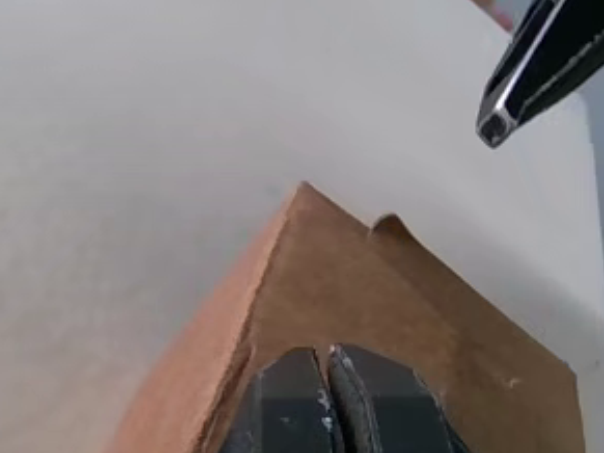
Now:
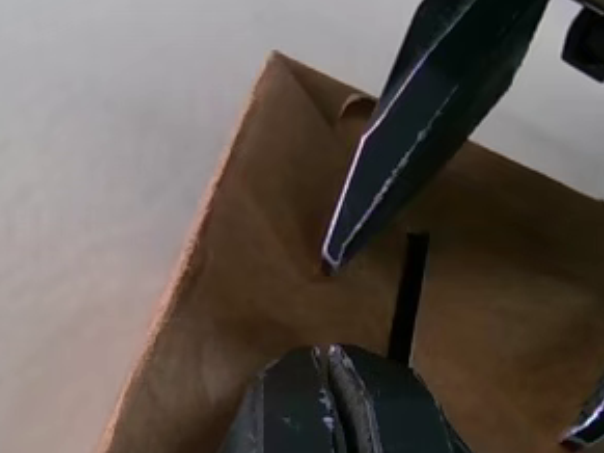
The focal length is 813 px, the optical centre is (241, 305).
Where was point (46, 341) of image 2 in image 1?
[27, 416]
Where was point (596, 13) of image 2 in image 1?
moved
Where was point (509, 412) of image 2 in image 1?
out of view
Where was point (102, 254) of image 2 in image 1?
[87, 339]
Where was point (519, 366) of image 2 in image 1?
out of view
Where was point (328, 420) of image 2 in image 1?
on the gripper
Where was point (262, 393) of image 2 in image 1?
on the gripper
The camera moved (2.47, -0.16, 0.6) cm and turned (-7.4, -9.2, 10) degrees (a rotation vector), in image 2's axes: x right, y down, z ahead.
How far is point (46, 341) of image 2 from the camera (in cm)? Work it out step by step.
In image 1: (27, 416)
Lens distortion: small
With the camera's turn undone = (27, 416) rotated by (7.4, 9.2, -10) degrees = (176, 332)
Shift in x = 176 - 46 = 130 px
Pixels from centre = 176 - 241 = -65 px
Depth = (focal length * move right - pixels from centre * move ahead) / shift = (813 * 2.47 - (-65) * 0.6) / 130 = (2008.11 - (-39)) / 130 = 2047.11 / 130 = 15.7 cm
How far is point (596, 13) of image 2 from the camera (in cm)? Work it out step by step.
In image 1: it moved, so can't triangulate
Estimated depth ~ 14.5 cm
